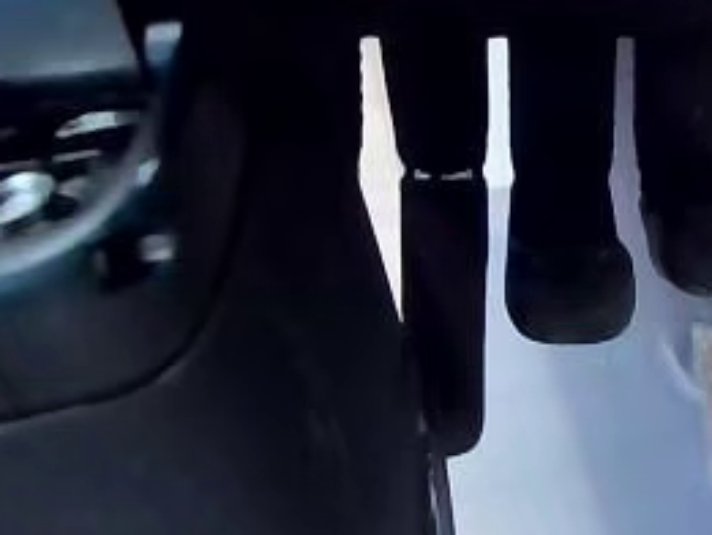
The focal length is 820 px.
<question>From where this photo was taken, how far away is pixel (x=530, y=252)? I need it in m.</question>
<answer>0.132 meters</answer>
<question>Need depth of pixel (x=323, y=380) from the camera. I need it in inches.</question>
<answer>2.6 inches</answer>
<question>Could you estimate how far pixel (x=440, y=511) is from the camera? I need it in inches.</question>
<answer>4.3 inches</answer>
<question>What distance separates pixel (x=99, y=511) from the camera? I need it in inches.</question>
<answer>2.3 inches</answer>
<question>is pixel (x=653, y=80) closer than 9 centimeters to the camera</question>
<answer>no</answer>
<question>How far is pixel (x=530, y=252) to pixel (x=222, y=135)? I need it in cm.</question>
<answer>8.6 centimeters</answer>
